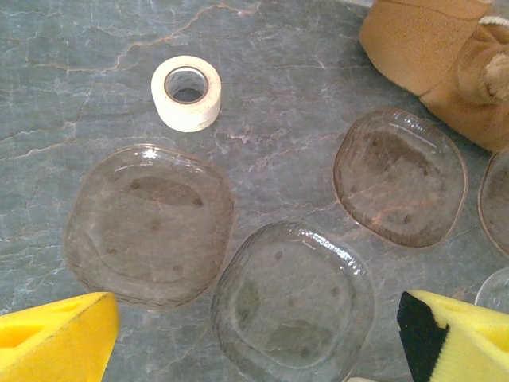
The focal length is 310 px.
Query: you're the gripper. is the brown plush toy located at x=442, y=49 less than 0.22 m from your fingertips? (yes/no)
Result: No.
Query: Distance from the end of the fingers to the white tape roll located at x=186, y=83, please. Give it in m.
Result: My estimate: 0.280 m.
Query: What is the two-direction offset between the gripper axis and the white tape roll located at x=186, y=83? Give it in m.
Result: Shift 0.072 m left and 0.032 m up.
